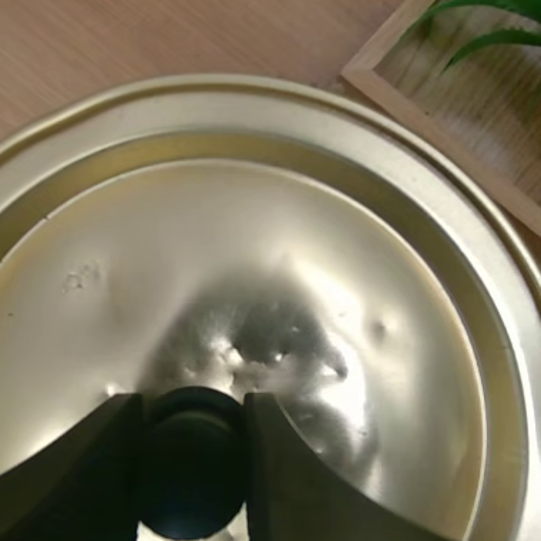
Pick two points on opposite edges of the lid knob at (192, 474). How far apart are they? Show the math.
Real span ~ 3.2 cm
Endpoints: (192, 387), (192, 540)
Span in pixels = 540 - 387 = 153 px
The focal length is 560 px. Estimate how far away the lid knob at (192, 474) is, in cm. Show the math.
Depth = focal length * real span / span in pixels = 560 * 3.2 / 153 = 11.7 cm
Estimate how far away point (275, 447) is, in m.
0.097
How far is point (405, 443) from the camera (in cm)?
13.8
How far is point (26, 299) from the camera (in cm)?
14.1
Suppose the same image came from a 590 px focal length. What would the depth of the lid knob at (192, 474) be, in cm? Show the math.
Depth = focal length * real span / span in pixels = 590 * 3.2 / 153 = 12.3 cm
